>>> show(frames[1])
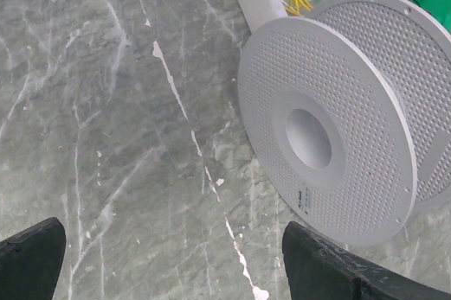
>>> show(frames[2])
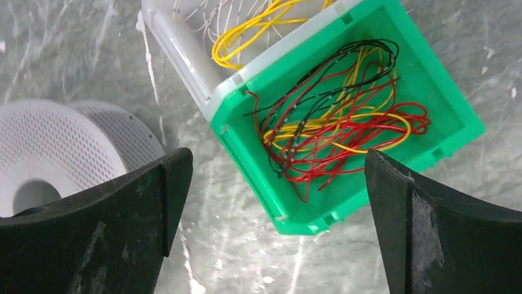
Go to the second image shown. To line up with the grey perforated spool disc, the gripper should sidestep left.
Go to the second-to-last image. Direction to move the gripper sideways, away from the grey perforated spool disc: left.
